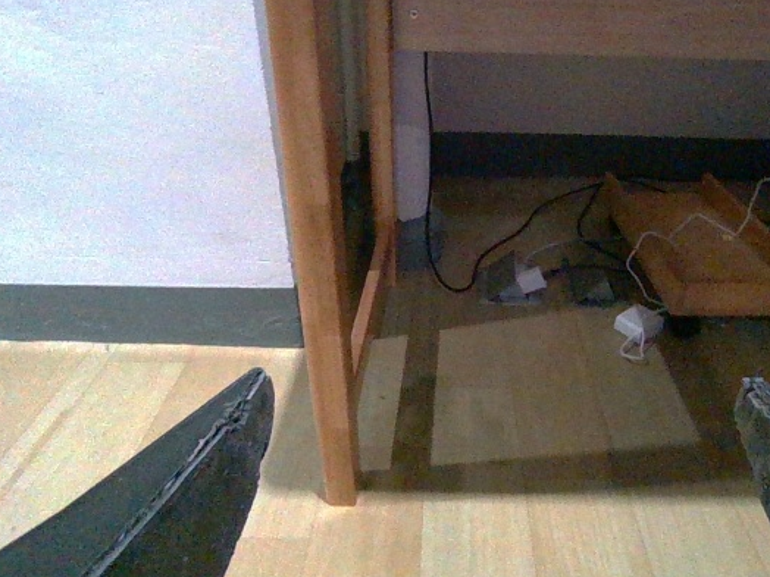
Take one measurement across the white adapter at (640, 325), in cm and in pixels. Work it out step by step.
Actual size ≈ 6.1 cm
Edges: (625, 310), (652, 337)
Size in pixels = √((652 - 625)² + (337 - 310)²) = 38 px
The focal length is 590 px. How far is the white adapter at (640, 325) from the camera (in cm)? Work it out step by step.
Distance from the camera = focal length × actual size / size in pixels = 590 × 6.1 / 38 = 94.7 cm
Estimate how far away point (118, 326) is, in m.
0.959
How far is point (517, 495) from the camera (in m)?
0.694
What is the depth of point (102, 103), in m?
0.739
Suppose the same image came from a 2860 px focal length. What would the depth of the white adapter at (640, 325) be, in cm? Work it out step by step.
Distance from the camera = focal length × actual size / size in pixels = 2860 × 6.1 / 38 = 459.1 cm
